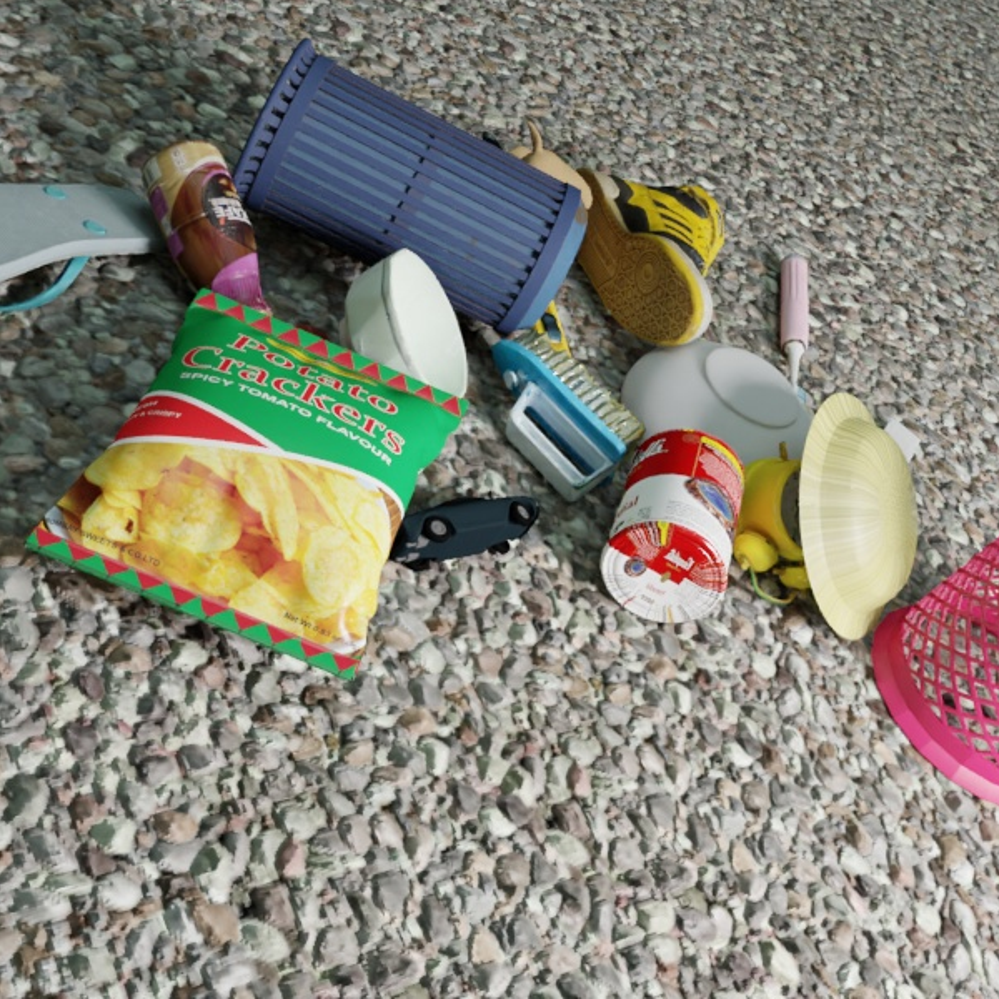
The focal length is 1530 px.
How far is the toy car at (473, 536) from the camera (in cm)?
101.3
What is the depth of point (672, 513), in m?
1.038
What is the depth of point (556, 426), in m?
1.112
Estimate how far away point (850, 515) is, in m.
1.123
